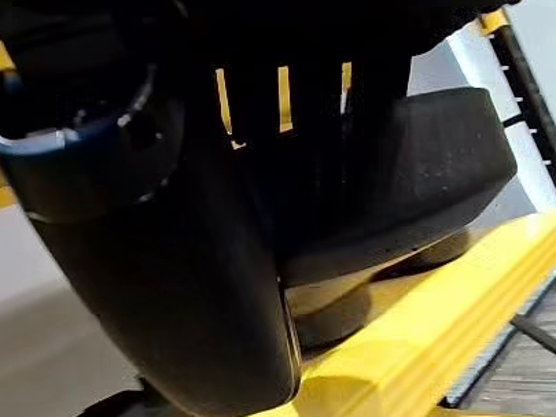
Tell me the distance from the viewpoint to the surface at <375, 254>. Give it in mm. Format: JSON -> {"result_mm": 103}
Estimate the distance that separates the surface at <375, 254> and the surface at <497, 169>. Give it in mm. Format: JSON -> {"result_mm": 43}
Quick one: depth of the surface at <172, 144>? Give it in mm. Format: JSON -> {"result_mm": 68}
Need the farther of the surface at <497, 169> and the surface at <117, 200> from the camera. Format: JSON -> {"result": "surface at <497, 169>"}
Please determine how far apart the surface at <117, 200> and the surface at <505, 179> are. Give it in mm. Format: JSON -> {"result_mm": 104}
